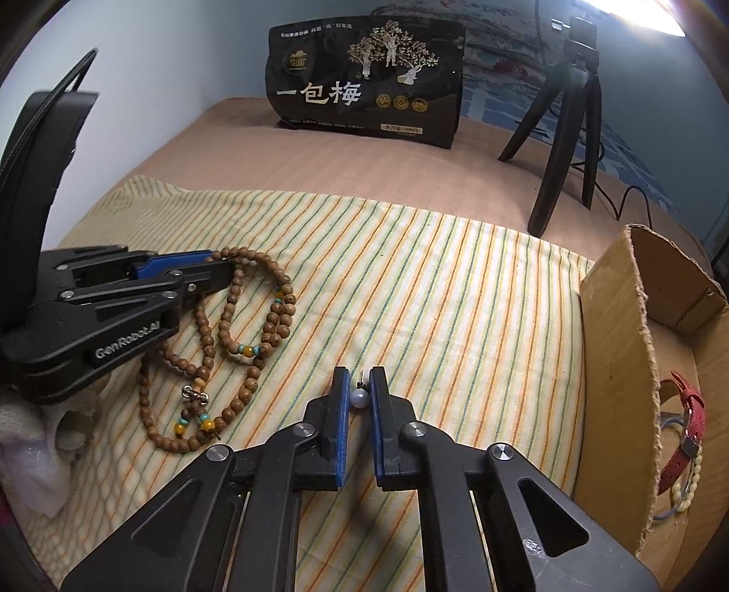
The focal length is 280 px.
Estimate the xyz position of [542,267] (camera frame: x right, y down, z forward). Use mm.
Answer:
(125, -24, 160)

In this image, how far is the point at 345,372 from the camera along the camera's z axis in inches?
4.64

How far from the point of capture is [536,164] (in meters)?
0.26

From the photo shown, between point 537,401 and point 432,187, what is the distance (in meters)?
0.18

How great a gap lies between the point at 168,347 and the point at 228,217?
115 millimetres

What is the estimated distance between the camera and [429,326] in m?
0.14

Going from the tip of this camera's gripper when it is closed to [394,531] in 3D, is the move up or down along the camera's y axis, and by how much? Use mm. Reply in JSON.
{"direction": "down", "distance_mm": 57}

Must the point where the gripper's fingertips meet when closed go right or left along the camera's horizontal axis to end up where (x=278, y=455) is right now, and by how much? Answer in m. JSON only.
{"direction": "left", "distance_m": 0.023}

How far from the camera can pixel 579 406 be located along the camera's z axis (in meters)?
0.11

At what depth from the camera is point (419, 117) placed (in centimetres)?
24.4

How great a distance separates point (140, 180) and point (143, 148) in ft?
0.41

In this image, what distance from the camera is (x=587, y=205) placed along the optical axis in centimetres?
21.5

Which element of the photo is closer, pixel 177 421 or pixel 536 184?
pixel 177 421

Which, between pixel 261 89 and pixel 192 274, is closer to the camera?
pixel 192 274

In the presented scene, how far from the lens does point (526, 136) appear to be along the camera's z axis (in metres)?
0.22

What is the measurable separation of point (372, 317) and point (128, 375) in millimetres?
155

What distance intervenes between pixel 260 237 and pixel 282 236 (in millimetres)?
16

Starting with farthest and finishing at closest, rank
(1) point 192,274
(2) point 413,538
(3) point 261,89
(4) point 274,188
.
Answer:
(3) point 261,89 > (4) point 274,188 > (1) point 192,274 > (2) point 413,538

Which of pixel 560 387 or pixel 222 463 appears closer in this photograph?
pixel 222 463

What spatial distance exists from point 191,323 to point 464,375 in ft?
0.50

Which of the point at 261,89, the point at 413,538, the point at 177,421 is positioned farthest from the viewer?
the point at 261,89

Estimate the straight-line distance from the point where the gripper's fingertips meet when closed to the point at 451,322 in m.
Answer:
0.06

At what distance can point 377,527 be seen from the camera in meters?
0.09

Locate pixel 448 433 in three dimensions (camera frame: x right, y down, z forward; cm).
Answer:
(3.9, 5.7, 10.9)

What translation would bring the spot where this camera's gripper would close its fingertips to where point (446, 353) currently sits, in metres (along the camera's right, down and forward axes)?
(0.042, -0.012, 0.002)

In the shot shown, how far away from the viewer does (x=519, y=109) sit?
45.8 cm

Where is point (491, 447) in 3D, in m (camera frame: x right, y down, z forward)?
(0.039, 0.042, 0.067)
